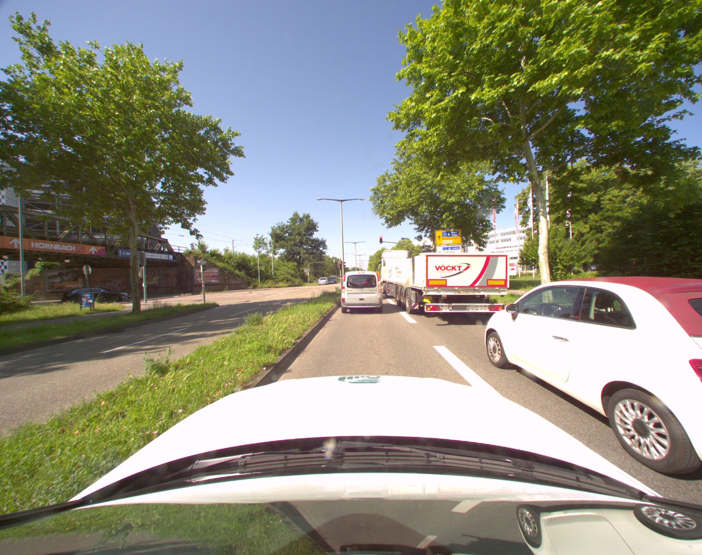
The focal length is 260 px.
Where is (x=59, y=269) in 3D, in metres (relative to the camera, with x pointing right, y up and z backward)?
(-39.87, 0.84, -35.31)

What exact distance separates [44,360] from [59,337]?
3164 millimetres

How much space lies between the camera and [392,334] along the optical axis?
6.90 meters

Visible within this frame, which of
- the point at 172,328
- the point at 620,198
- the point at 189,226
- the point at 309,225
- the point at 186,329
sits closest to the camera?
the point at 186,329

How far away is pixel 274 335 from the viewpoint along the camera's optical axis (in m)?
5.93

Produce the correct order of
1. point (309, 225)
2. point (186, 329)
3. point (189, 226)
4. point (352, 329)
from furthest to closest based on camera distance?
point (309, 225)
point (189, 226)
point (186, 329)
point (352, 329)

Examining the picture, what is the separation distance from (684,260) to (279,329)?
1629 centimetres

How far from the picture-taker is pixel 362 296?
10.8 m

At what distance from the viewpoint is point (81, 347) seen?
7.26 meters

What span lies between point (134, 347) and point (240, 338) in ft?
11.5

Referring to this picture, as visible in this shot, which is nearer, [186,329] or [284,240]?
[186,329]

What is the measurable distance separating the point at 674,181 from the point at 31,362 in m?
18.0

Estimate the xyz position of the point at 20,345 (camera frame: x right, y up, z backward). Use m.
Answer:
(-9.33, -1.92, -7.30)

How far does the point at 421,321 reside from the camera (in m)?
8.83

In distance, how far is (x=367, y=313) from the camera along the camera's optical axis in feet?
36.2

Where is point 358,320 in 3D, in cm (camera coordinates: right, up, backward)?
(11, -154, -924)

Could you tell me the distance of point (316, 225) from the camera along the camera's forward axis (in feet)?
255

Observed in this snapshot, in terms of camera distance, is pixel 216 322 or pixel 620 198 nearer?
pixel 216 322

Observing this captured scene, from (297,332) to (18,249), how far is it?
32945 mm

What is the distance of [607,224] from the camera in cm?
2200

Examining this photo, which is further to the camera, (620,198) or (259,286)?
(259,286)

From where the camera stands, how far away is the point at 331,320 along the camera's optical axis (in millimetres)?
9383

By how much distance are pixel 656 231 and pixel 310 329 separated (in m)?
15.1
